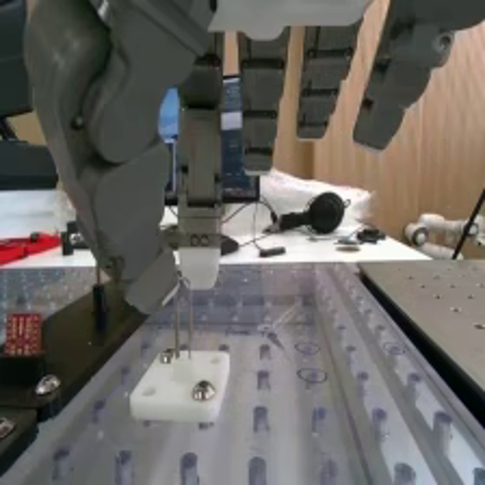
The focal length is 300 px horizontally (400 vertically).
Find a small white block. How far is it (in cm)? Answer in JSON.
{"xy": [165, 390], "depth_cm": 13.2}
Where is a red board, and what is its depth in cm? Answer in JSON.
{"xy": [24, 330], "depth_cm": 15.3}
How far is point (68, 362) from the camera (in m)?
0.16
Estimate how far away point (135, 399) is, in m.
0.13
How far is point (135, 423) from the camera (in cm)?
12.4
